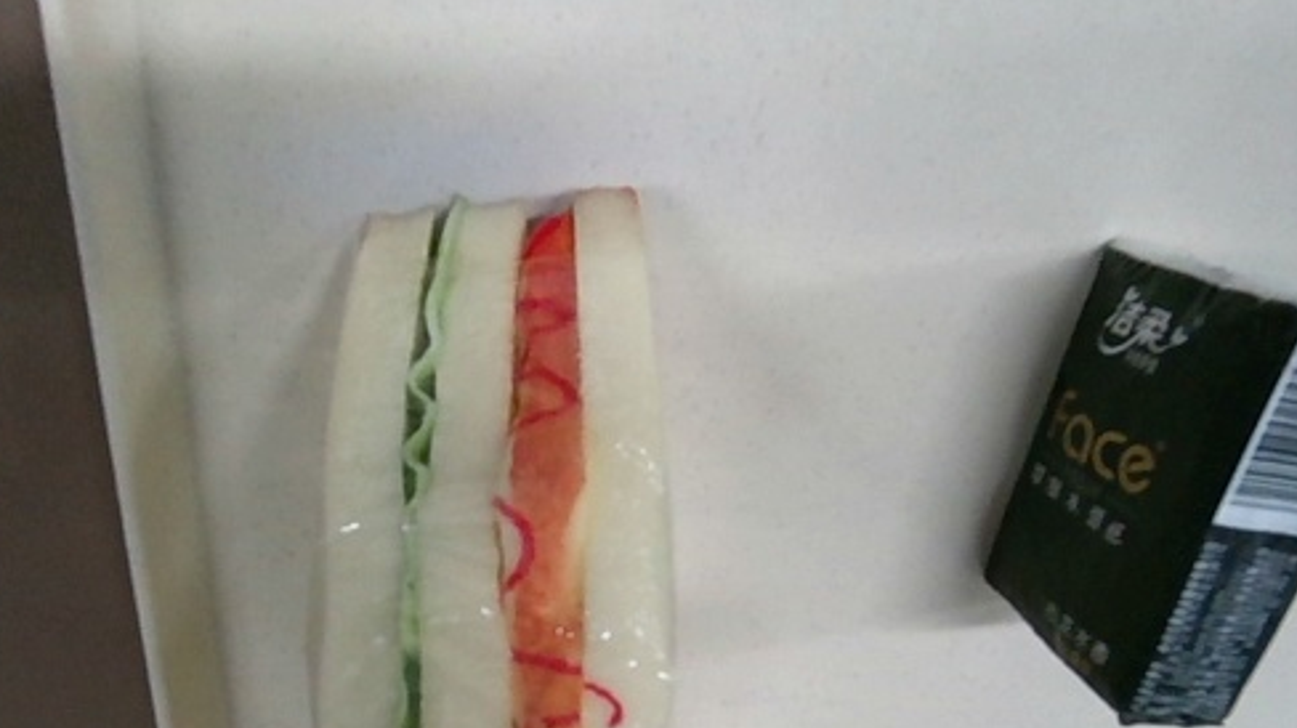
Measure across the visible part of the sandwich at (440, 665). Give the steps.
Physical span ~ 4.4 cm
Endpoints: (317, 665), (668, 665)
Span in pixels = 668 - 317 = 351 px
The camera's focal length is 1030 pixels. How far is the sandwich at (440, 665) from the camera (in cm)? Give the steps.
Depth = focal length * physical span / span in pixels = 1030 * 4.4 / 351 = 12.9 cm
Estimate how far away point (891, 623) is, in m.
0.226
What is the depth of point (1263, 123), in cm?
18.9
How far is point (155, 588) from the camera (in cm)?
19.9
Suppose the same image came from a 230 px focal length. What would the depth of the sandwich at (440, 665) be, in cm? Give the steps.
Depth = focal length * physical span / span in pixels = 230 * 4.4 / 351 = 2.9 cm
